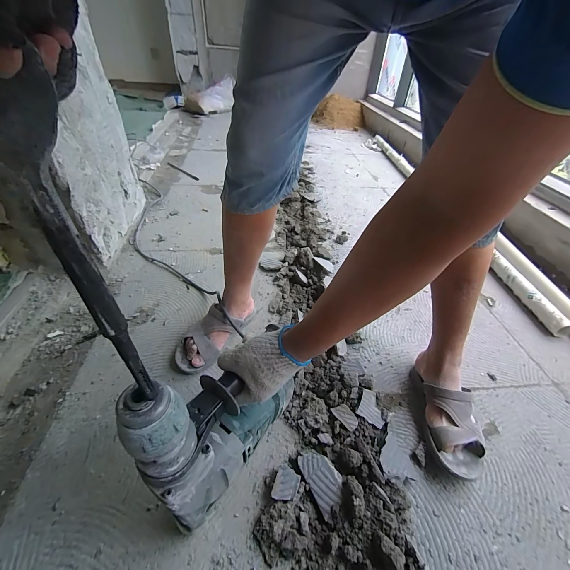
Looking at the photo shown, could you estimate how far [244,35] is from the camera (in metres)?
0.421

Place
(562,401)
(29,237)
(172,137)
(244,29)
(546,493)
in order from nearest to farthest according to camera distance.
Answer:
(244,29) → (546,493) → (562,401) → (29,237) → (172,137)

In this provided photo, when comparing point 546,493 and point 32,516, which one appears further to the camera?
point 546,493

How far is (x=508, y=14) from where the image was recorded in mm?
344

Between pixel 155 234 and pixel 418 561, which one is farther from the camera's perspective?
pixel 155 234

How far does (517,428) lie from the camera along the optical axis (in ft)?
1.966

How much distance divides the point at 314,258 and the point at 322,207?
1.543 ft

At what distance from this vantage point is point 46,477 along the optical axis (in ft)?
1.614

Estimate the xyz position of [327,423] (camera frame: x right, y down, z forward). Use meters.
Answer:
(0.089, 0.292, 0.589)

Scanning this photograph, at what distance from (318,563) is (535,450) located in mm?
486

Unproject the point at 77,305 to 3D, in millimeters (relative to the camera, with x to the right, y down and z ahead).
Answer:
(-589, 57, 795)

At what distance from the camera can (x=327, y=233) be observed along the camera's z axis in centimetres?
117.2

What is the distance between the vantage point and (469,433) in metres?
0.538

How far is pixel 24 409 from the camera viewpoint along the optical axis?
577 millimetres

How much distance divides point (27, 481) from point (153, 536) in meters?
0.246

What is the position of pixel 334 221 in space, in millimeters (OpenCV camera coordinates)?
(220, -284, 1256)

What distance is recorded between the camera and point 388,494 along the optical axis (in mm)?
489

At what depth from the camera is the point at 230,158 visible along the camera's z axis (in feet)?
1.580

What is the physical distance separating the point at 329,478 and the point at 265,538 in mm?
135

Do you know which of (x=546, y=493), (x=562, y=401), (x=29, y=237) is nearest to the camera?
(x=546, y=493)

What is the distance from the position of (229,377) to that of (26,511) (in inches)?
17.29

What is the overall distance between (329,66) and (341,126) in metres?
2.433

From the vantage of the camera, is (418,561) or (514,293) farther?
(514,293)
